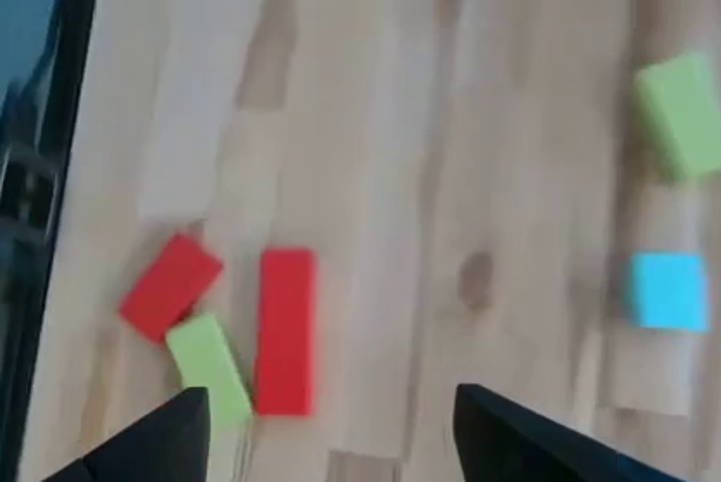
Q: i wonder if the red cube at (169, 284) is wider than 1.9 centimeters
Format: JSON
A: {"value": true}
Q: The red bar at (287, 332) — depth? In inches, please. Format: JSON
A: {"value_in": 12.1}
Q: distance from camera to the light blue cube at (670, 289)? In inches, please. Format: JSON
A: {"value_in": 10.7}
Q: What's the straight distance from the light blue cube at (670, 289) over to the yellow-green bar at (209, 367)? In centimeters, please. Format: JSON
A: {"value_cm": 23.8}
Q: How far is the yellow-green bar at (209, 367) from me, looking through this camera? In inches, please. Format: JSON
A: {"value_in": 12.4}
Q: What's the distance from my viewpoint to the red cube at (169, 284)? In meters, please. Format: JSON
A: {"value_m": 0.322}
